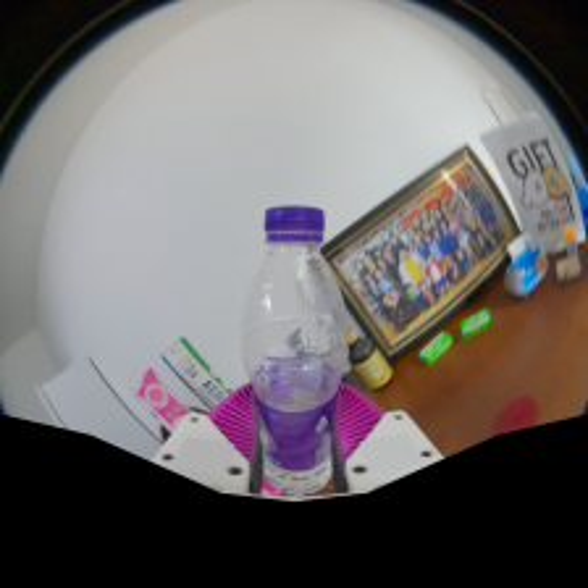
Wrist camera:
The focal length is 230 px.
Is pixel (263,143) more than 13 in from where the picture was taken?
yep
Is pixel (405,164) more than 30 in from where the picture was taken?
nope
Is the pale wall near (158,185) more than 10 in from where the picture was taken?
yep
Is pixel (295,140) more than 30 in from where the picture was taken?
nope
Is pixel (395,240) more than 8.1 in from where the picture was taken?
yep
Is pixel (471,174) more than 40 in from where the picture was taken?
nope
